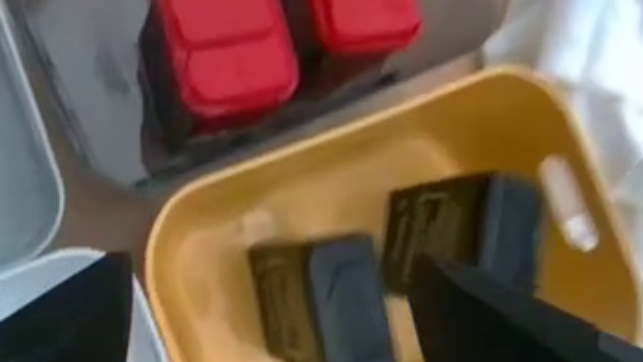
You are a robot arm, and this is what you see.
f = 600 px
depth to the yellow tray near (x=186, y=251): 0.30 metres
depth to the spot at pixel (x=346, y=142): 0.28 metres
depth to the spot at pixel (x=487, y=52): 0.37 metres
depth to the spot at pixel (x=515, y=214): 0.26 metres
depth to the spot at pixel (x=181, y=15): 0.23 metres
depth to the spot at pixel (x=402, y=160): 0.34 metres
